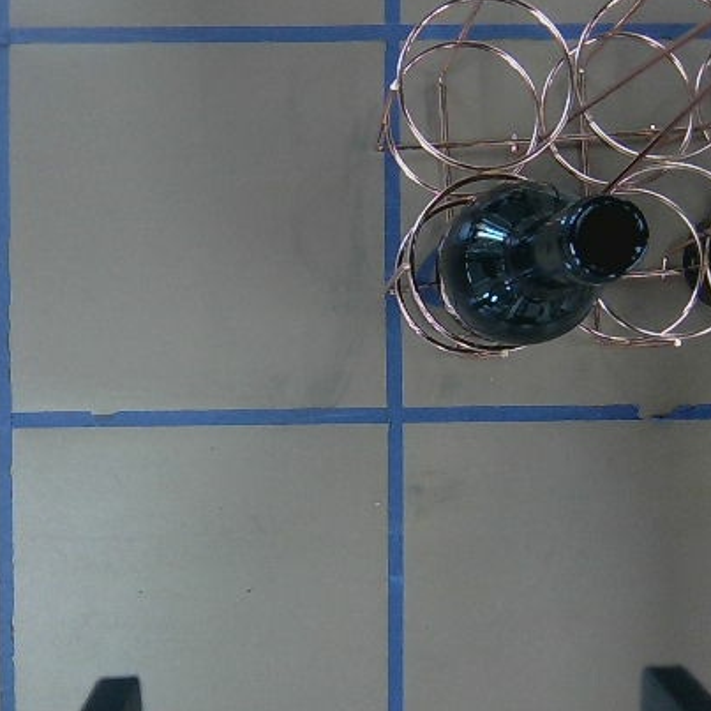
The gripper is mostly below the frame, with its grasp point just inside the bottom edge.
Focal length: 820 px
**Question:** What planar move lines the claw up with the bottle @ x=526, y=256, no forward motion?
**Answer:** Move 65 millimetres right and 96 millimetres up.

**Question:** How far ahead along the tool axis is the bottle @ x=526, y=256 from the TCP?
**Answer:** Roughly 163 millimetres ahead of the tips.

